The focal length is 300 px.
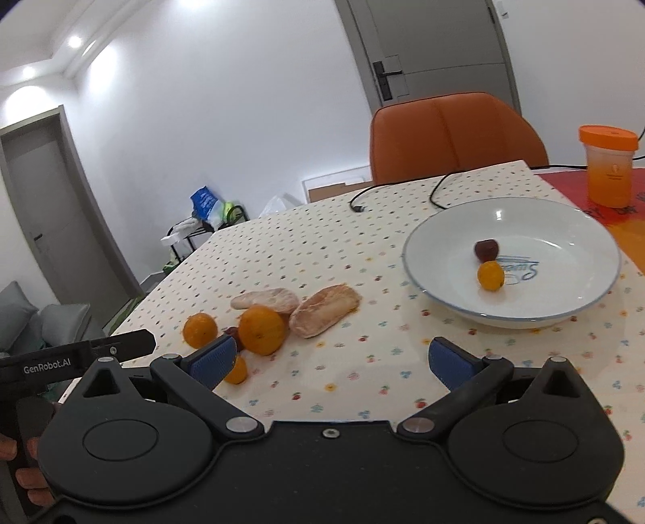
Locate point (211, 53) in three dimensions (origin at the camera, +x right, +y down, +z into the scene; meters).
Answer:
(-0.770, -1.363, 1.457)

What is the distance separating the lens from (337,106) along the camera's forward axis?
156.0 centimetres

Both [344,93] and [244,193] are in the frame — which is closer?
[344,93]

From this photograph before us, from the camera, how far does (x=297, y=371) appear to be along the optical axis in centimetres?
23.2

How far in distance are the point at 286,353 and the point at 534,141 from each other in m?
0.745

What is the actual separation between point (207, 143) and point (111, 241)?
52.68 inches

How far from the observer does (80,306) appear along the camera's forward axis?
3.914ft

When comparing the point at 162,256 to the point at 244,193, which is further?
the point at 162,256

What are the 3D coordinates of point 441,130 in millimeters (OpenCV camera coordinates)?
(270, -336, 656)

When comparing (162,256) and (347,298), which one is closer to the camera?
(347,298)

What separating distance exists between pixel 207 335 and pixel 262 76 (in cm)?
175.5

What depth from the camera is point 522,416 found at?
5.2cm

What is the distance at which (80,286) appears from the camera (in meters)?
1.887

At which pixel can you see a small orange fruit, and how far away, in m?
[491,275], 0.230 m

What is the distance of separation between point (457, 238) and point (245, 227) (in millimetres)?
461

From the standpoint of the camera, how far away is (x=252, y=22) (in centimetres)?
132.4

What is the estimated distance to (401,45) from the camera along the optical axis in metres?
1.289

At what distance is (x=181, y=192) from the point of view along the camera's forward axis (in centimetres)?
202.9
